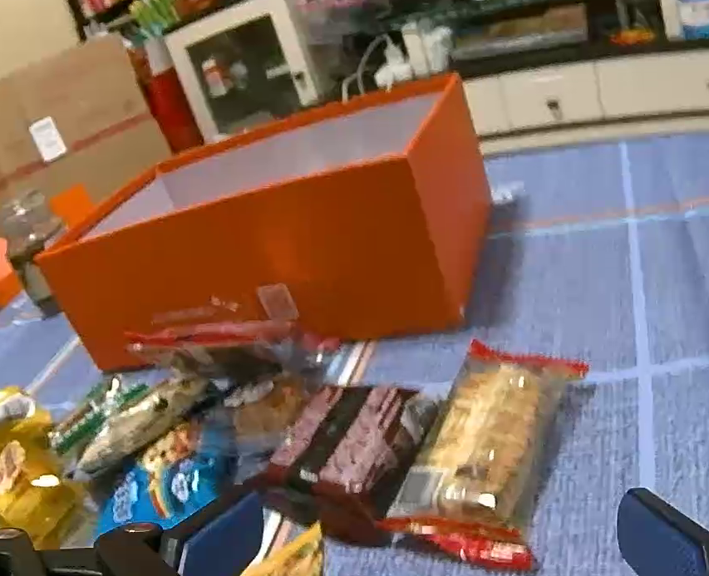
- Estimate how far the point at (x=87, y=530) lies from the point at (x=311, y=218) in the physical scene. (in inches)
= 8.1
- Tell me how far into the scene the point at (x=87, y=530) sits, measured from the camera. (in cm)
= 29.3
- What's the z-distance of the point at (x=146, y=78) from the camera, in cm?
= 191.1
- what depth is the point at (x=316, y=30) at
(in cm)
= 173.1
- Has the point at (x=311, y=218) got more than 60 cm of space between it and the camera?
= nope
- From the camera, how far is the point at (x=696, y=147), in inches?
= 17.3
